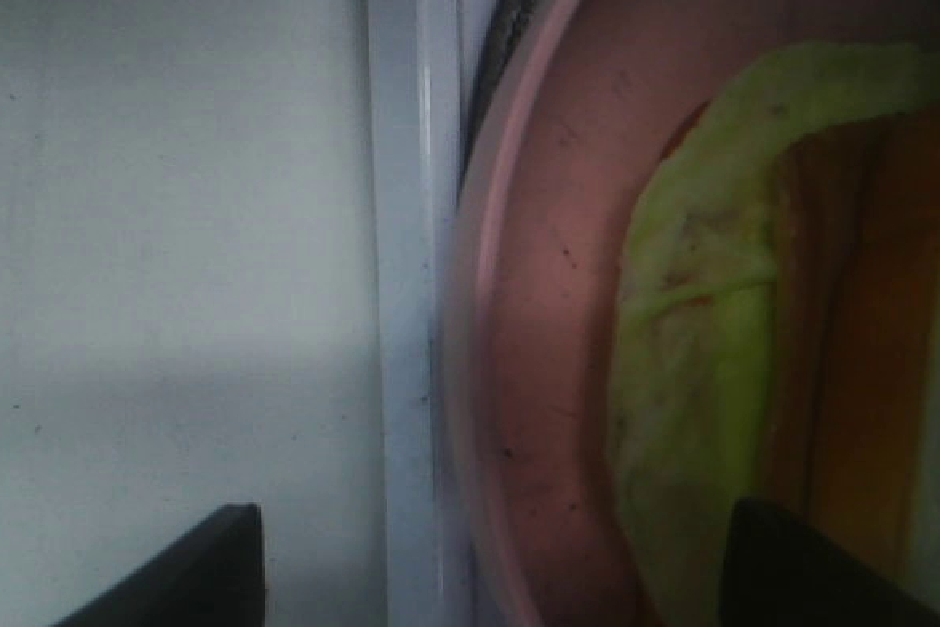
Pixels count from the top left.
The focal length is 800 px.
With the gripper as reference, the pink plate near (x=603, y=79) sits to the right.
Ignoring sideways offset, the pink plate near (x=603, y=79) is ahead of the fingertips along the gripper's axis by 2.5 in.
In the wrist camera frame, the gripper points at the pink plate near (x=603, y=79) by going up.
